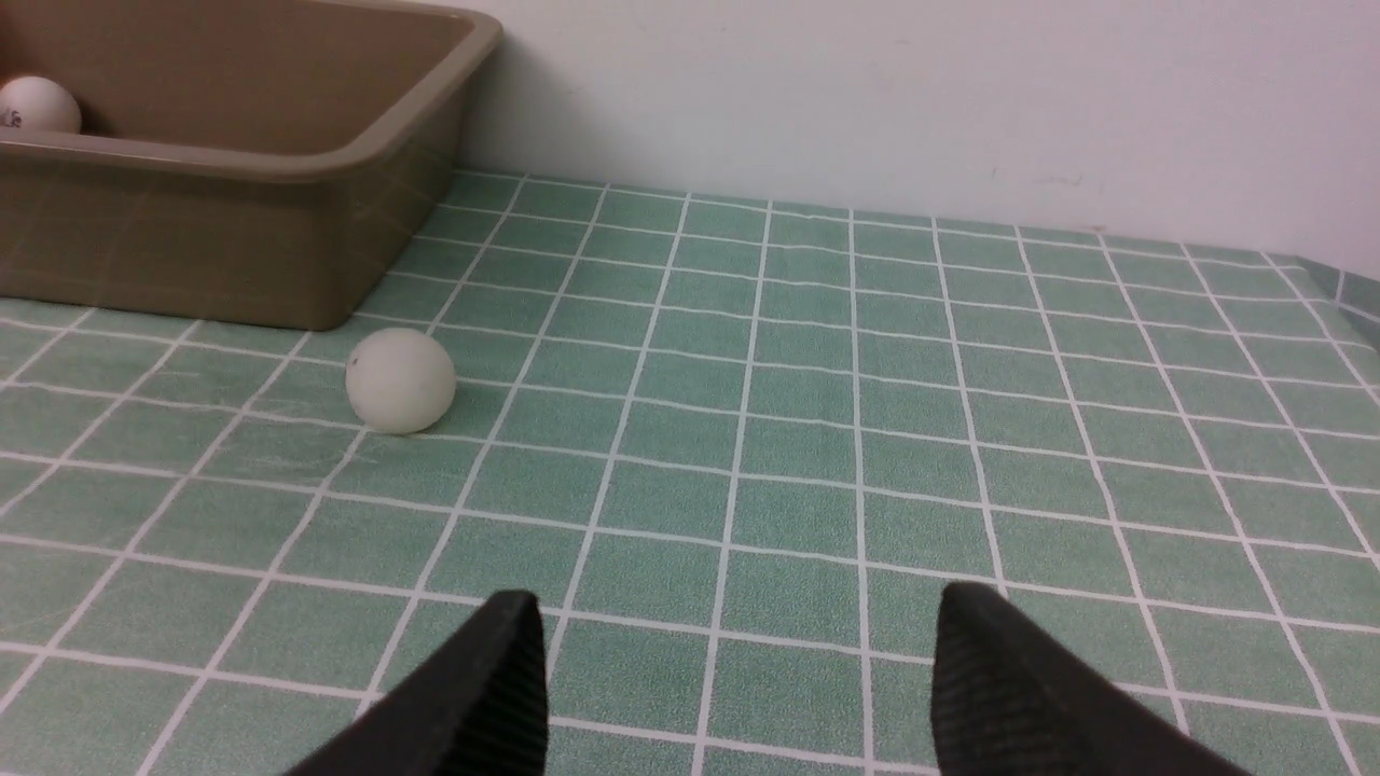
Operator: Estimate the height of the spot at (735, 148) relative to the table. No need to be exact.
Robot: 0.03 m
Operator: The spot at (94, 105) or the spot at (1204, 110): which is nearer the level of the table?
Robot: The spot at (94, 105)
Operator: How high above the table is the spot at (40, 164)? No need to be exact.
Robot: 0.07 m
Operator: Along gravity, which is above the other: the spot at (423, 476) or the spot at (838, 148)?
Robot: The spot at (838, 148)
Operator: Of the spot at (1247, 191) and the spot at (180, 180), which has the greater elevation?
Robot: The spot at (180, 180)
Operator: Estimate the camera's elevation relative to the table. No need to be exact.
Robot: 0.24 m
